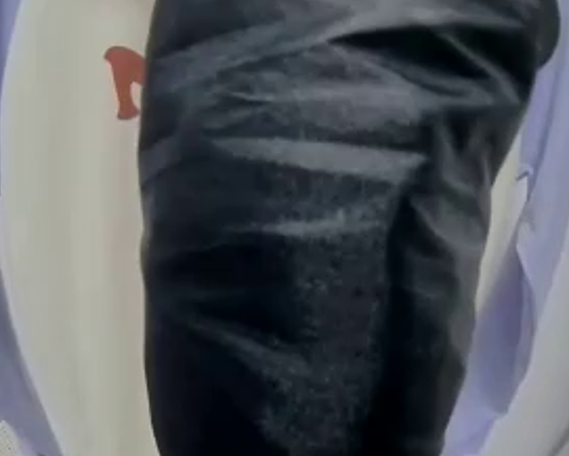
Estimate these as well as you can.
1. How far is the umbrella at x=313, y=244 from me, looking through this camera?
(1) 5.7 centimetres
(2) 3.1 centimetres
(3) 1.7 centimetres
1
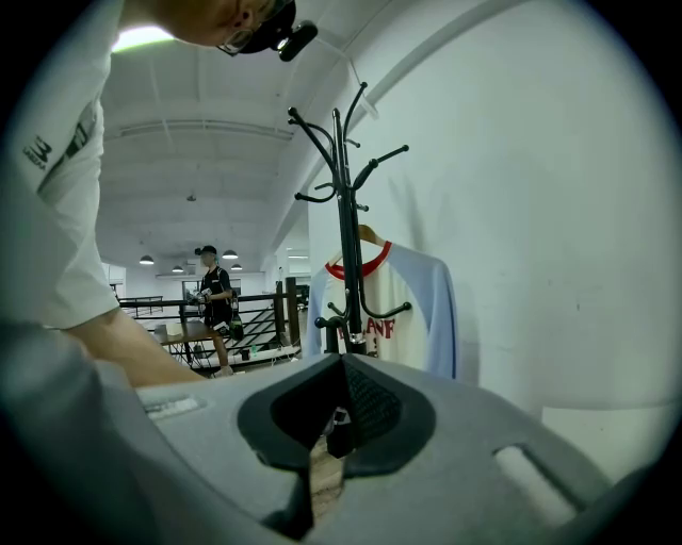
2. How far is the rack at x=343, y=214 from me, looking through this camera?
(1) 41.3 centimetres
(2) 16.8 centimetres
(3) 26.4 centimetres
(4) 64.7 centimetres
1
